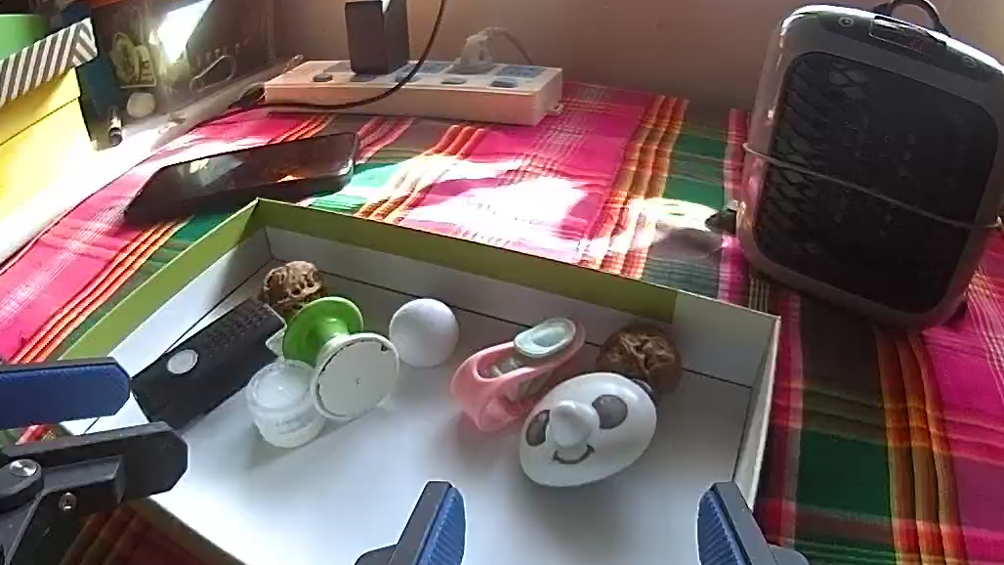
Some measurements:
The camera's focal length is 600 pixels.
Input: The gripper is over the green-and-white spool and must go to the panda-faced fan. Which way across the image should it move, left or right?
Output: right
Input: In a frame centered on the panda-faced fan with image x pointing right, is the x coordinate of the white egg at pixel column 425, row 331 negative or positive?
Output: negative
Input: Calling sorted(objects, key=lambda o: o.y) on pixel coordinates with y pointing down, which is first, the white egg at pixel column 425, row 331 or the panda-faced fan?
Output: the white egg
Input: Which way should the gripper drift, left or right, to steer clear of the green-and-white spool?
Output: right
